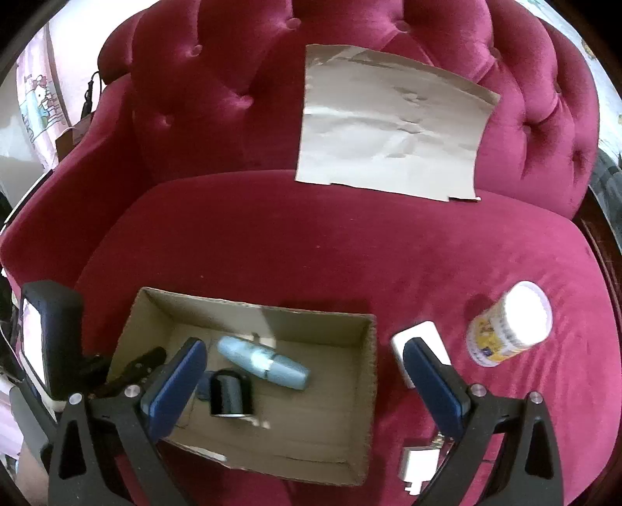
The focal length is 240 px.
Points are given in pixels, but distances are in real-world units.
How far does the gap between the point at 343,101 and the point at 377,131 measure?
0.233 feet

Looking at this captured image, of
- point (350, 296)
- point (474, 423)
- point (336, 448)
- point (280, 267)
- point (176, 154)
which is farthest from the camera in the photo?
point (176, 154)

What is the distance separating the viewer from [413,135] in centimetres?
30.6

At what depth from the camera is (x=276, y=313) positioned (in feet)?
0.56

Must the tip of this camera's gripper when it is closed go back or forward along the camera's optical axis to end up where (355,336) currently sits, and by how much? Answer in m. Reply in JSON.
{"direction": "forward", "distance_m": 0.057}

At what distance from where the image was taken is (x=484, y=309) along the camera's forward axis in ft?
0.69

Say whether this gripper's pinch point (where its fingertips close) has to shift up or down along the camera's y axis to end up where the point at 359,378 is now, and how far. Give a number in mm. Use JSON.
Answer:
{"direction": "down", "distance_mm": 50}

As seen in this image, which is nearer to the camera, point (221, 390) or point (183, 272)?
point (221, 390)

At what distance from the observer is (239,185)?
0.38 metres

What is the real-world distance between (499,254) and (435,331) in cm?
17.7

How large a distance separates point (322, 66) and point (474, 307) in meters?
0.37

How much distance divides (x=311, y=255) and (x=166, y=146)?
1.352 feet

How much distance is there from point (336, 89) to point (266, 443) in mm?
434

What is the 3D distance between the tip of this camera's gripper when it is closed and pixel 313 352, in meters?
0.09

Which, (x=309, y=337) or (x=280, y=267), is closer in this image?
(x=309, y=337)

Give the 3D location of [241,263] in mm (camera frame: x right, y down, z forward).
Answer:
(-77, -9, 276)

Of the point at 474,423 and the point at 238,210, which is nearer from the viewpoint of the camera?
the point at 474,423

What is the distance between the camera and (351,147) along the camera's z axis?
13.04 inches

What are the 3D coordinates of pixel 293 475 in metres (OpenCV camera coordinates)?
(-0.008, 0.126, 0.107)

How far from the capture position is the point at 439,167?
31.9 cm

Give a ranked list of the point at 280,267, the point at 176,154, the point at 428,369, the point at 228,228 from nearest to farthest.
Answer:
the point at 428,369
the point at 280,267
the point at 228,228
the point at 176,154

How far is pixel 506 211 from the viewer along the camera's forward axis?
29.2 cm

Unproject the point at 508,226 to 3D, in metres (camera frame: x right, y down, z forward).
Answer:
(0.319, -0.069, 0.271)

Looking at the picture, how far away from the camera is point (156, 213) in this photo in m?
0.36

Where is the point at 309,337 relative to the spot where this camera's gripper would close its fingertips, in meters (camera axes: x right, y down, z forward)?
(0.001, 0.021, 0.071)

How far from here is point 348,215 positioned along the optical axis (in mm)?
306

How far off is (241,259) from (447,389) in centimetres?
25.5
